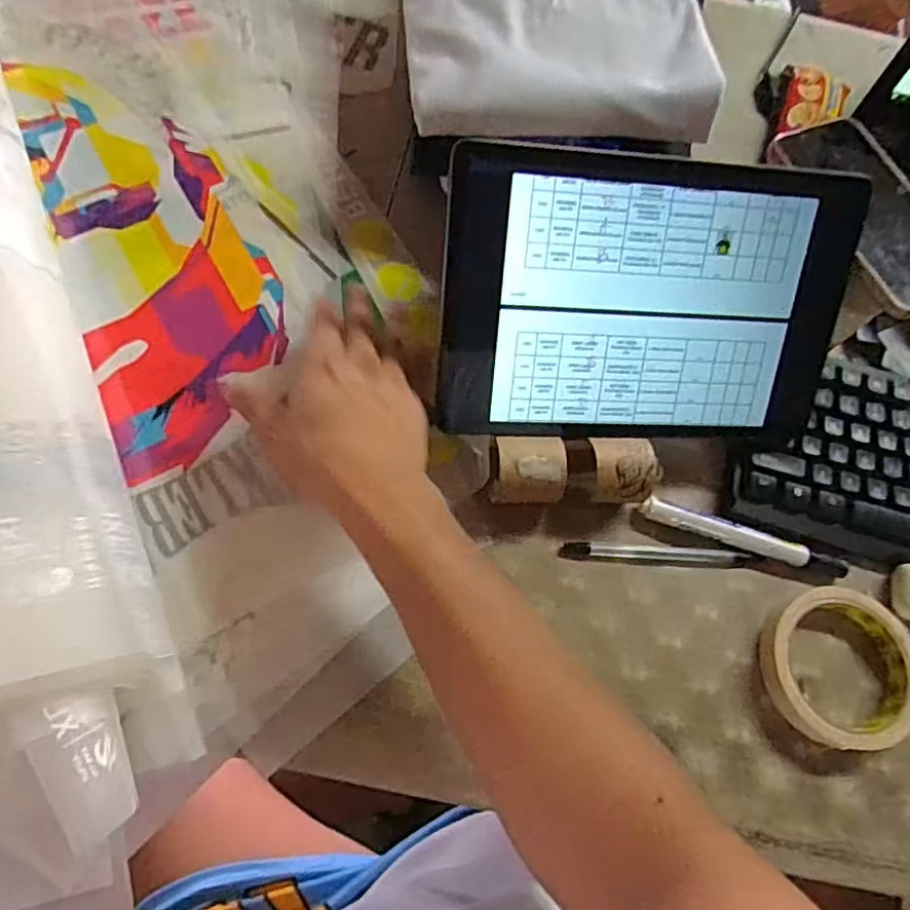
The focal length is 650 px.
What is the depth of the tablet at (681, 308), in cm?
39.1
